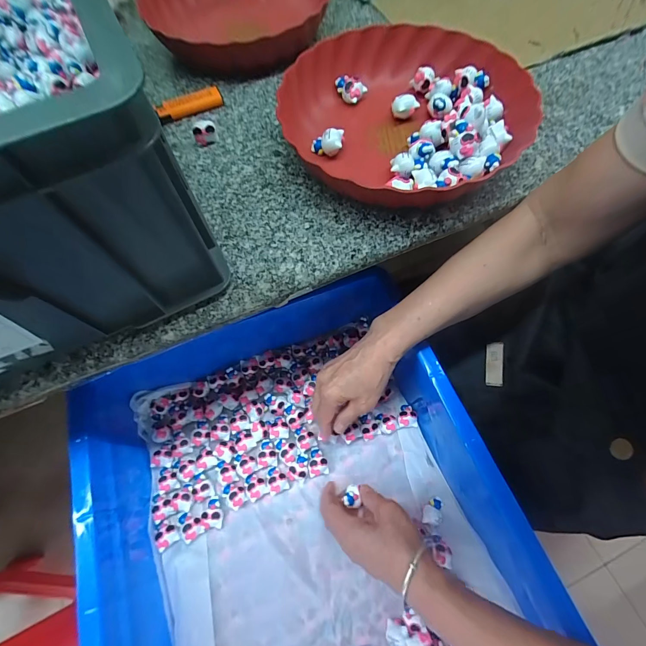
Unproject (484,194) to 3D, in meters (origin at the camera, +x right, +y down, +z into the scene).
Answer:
(0.159, -0.126, 0.326)

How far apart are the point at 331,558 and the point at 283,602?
0.069 m

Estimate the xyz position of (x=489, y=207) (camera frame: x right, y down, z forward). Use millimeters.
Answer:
(161, -111, 322)

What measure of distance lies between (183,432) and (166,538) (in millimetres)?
123

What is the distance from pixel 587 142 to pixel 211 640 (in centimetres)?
67.0

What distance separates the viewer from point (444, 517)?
40.6 centimetres

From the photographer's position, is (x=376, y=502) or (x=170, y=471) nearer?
(x=376, y=502)

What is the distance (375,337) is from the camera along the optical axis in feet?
1.161

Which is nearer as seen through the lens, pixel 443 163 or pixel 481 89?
pixel 443 163

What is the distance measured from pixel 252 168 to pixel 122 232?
19.0cm

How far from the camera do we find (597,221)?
0.271 metres

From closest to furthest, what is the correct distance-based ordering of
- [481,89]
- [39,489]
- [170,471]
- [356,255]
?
1. [356,255]
2. [481,89]
3. [170,471]
4. [39,489]

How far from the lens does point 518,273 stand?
12.87 inches

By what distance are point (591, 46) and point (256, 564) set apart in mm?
747

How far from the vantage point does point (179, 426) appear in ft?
1.492

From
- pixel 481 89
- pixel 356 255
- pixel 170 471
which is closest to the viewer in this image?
pixel 356 255

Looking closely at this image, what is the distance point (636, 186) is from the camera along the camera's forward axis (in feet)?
0.787

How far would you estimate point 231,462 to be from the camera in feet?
1.432

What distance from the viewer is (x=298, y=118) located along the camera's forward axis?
0.340m

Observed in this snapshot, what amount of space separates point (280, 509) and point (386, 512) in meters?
0.153

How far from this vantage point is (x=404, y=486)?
427mm

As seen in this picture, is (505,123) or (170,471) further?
(170,471)

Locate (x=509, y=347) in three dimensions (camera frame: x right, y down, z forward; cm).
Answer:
(25.4, 3.4, 45.5)
